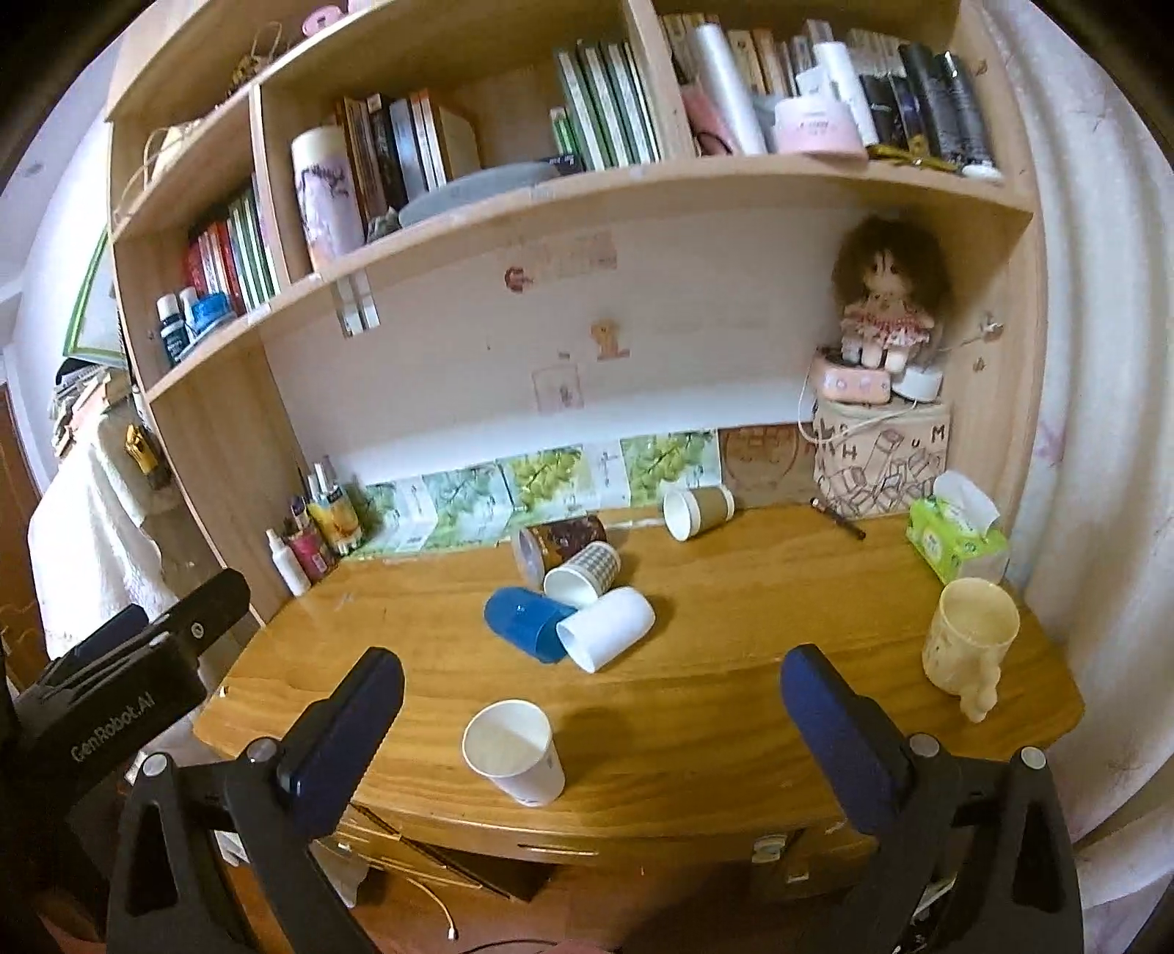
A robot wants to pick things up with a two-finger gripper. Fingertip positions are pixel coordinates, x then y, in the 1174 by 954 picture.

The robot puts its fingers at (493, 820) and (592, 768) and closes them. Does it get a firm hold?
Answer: No

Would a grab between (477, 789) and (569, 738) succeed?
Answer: Yes

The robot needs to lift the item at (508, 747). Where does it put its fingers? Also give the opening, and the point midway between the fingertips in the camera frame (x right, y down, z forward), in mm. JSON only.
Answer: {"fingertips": [[478, 788], [566, 734]], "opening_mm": 90, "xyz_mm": [-60, 204, 336]}

